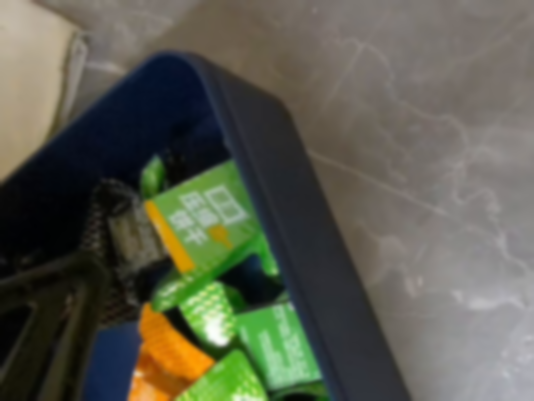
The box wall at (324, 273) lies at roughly 17.8 centimeters from the camera.
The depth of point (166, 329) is 23.1 centimeters.
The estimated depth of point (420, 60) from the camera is 19.9 centimeters.
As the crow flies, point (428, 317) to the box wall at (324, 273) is 4.9 centimeters.
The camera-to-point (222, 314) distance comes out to 21.3 centimeters.
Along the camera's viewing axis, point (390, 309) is 19.7 centimeters out.
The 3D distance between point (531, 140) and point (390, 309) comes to 8.1 centimeters.
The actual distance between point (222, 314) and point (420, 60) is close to 13.0 centimeters.
